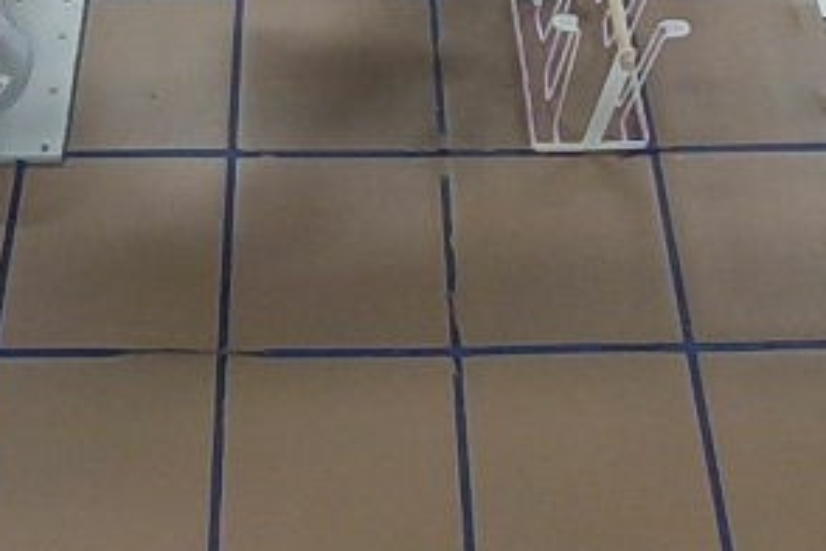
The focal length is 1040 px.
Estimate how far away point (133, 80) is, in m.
1.232
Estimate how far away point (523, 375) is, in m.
1.047
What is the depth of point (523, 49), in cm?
124.7
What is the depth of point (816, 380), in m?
1.036
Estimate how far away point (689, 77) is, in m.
1.224
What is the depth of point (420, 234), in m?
1.126
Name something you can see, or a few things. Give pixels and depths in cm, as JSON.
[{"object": "white wire cup rack", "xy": [580, 96], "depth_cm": 120.2}]
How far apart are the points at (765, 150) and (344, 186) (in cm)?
48.1
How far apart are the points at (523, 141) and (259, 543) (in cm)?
52.8
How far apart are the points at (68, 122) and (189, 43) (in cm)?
17.8
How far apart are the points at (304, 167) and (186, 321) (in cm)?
22.3
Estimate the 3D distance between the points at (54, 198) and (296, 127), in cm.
28.3
